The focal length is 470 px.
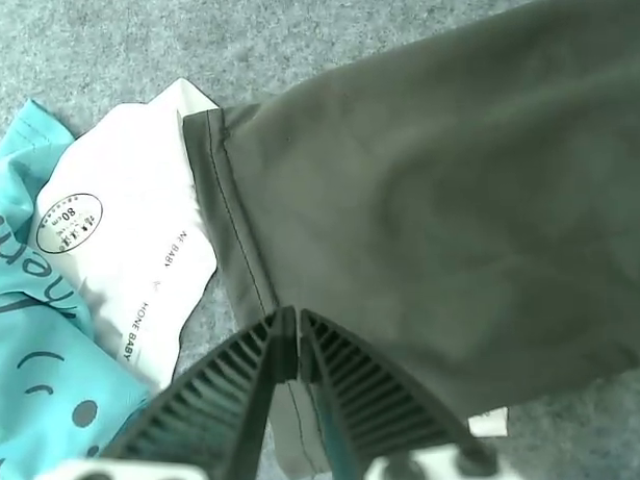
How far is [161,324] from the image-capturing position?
219 mm

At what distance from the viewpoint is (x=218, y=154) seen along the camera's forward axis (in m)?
0.22

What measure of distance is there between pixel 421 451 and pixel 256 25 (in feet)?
0.68

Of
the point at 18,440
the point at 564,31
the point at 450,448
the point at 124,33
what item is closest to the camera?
the point at 450,448

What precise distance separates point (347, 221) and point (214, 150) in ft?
0.24

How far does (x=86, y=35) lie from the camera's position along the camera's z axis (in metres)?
0.24

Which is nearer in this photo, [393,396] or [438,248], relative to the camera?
[393,396]

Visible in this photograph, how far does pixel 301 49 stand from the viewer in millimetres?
223

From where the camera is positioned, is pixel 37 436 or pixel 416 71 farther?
pixel 416 71

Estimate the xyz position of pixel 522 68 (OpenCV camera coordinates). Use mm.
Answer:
(88, -75, 205)

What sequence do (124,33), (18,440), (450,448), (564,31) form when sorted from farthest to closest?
(124,33) > (564,31) > (18,440) > (450,448)

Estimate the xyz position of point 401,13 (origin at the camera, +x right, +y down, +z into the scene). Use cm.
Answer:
(3.7, -10.4, 21.6)

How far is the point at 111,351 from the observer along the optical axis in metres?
0.22

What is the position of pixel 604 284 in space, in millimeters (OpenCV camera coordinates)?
(116, 18, 191)

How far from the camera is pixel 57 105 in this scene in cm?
24.1

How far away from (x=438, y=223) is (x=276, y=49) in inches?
4.42

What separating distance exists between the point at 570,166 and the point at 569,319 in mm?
64

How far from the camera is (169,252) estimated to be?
22.2 cm

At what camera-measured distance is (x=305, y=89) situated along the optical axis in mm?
220

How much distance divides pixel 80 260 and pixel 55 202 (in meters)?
0.03

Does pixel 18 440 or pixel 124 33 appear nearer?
pixel 18 440

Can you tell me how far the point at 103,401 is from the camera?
0.20m

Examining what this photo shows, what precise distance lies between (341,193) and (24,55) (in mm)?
185
